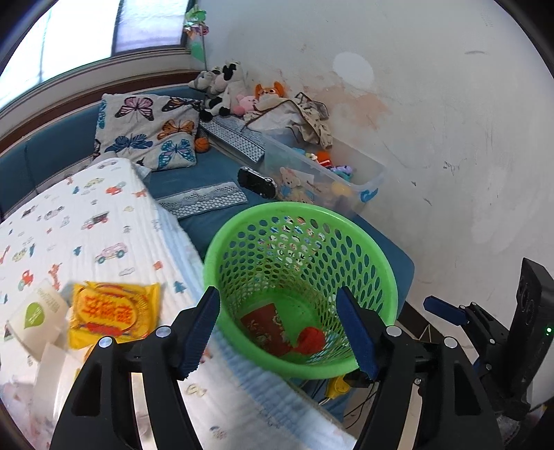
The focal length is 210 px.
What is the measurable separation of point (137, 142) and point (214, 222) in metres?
0.62

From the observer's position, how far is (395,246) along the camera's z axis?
79.8 centimetres

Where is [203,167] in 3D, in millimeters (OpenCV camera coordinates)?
(-352, -329, 955)

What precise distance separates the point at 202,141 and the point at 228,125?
0.18m

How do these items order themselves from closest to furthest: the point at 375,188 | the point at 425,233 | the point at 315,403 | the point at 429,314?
the point at 315,403, the point at 375,188, the point at 425,233, the point at 429,314

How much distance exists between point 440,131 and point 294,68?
2.327 ft

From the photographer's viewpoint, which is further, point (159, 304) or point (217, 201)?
point (217, 201)

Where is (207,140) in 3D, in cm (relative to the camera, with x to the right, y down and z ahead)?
(-38.3, -53.5, 106.6)

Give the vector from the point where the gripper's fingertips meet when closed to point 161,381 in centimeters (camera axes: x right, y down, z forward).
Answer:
(-3.2, 0.6, -8.8)

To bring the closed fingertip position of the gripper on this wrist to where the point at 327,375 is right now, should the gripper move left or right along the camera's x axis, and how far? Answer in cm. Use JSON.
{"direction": "right", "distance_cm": 5.1}

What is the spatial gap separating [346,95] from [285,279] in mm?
767

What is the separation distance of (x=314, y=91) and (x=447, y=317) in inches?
38.33

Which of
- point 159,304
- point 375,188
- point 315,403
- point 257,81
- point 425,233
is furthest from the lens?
point 257,81

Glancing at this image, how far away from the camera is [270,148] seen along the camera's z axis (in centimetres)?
74.8

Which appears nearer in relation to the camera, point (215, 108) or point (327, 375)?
point (327, 375)

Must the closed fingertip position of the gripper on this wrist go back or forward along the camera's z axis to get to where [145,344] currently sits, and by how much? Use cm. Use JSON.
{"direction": "back", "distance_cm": 7.5}

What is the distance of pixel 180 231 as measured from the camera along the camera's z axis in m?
0.29

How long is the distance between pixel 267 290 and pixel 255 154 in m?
0.63

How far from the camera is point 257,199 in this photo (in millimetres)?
830

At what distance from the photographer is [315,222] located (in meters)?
0.37

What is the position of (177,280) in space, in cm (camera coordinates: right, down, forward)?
(-11.4, 5.1, 22.3)

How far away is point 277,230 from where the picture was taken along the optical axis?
0.37 meters

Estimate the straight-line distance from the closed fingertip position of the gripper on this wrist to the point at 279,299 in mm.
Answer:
375

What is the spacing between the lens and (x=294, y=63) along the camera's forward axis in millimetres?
778

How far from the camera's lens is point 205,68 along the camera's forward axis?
3.723 ft

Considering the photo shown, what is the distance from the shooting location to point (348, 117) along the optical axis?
75.6 centimetres
